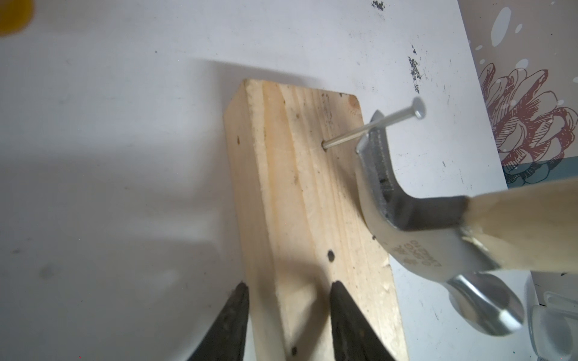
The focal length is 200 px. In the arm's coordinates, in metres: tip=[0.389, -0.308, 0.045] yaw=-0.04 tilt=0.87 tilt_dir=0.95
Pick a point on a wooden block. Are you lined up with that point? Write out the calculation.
Wooden block: pixel (299, 220)
Where the gripper would land, going straight down: (287, 291)
Error right in the image ≈ 0.001 m
Error up in the image ≈ 0.030 m
Image right, in the arm's axes = (cos(yaw), sin(yaw)) = (cos(-0.04), sin(-0.04)) = (0.999, -0.040)
Image up, in the arm's axes = (-sin(yaw), cos(yaw)) = (0.040, 0.999)
Move = error right × image right + error up × image up = 0.001 × (0.999, -0.040) + 0.030 × (0.040, 0.999) = (0.002, 0.030) m
Target = tip + move = (0.389, -0.308) + (0.002, 0.030) = (0.391, -0.278) m
Length of the move = √(0.002² + 0.030²) = 0.030 m
Lined up (within 0.02 m)? 0.030 ≥ 0.02, so no
